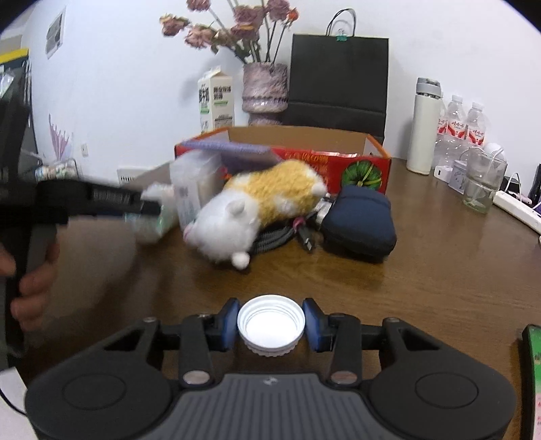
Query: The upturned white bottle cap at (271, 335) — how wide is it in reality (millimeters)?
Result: It measures about 31 mm.
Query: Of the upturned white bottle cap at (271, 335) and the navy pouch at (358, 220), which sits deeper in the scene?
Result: I'd go with the navy pouch.
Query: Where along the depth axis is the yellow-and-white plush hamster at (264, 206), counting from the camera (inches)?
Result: The camera is 9.0 in from the yellow-and-white plush hamster at (264, 206).
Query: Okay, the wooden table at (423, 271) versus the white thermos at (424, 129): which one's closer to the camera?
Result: the wooden table
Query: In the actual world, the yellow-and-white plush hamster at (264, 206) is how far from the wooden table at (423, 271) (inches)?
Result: That's roughly 6.6 in.
